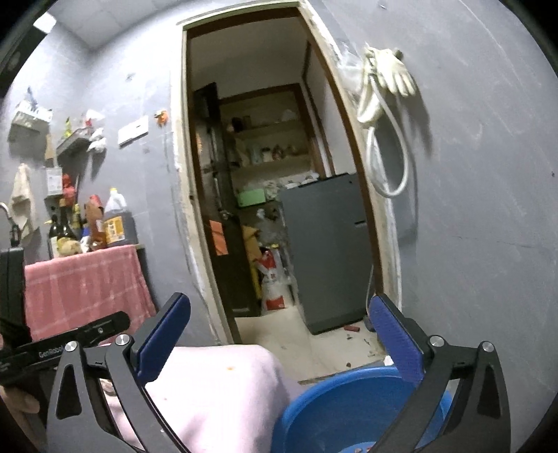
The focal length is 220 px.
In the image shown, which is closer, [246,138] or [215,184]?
[215,184]

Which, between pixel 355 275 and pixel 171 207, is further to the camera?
pixel 355 275

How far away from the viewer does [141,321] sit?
59.3 cm

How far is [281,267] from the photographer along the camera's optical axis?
1.693 metres

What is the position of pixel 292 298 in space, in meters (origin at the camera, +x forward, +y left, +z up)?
(1.682, -0.130, -0.539)

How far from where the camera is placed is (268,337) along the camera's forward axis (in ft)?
4.124

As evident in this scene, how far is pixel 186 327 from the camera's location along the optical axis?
76.0cm

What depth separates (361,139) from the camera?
0.722 meters

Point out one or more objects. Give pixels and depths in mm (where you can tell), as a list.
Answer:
- hose [390,112]
- grey fridge [328,250]: 1101 mm
- floor [332,350]: 964 mm
- red-white bag [274,278]: 1649 mm
- doorway [271,195]
- blue bucket [334,404]: 292 mm

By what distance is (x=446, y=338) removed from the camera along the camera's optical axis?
51.6 cm

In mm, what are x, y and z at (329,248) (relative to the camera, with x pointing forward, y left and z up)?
(1101, -276, -85)

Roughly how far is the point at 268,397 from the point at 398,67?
33.26 inches

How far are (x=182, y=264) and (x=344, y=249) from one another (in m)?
0.800

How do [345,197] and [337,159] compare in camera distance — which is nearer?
[345,197]

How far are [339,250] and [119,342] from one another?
111.7 centimetres

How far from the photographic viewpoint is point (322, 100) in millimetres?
1493

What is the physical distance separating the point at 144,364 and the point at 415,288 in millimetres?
926

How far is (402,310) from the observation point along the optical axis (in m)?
0.744
